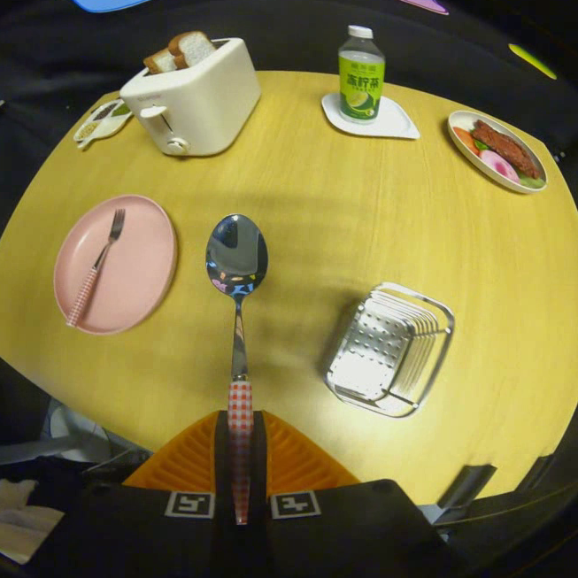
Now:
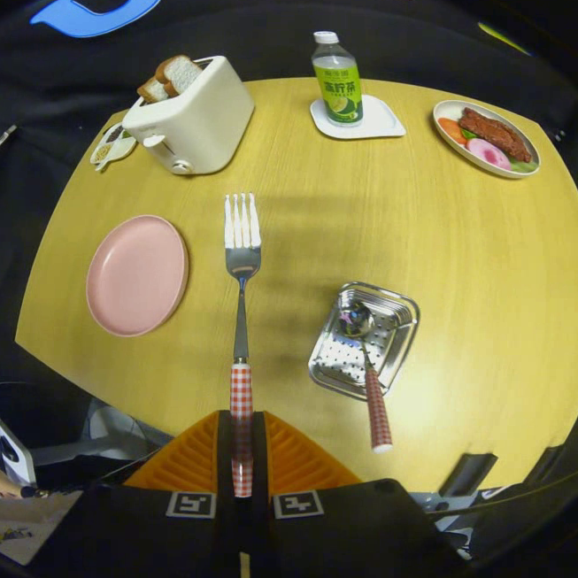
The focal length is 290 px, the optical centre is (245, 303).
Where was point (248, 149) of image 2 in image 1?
[251, 135]
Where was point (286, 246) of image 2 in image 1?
[288, 241]
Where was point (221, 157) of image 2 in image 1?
[222, 139]
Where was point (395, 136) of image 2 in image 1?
[409, 139]
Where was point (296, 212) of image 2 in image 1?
[300, 206]
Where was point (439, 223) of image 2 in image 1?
[450, 230]
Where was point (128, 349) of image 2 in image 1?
[98, 347]
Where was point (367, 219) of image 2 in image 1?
[378, 219]
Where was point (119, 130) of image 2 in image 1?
[110, 108]
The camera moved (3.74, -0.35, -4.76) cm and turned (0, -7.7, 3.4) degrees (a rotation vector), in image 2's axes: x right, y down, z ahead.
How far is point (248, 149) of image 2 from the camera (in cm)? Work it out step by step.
In image 1: (251, 135)
Lens distortion: too large to triangulate
Estimated depth ≈ 42.5 cm
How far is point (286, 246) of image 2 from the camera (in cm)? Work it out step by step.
In image 1: (288, 241)
Lens distortion: too large to triangulate
Estimated depth ≈ 36.5 cm
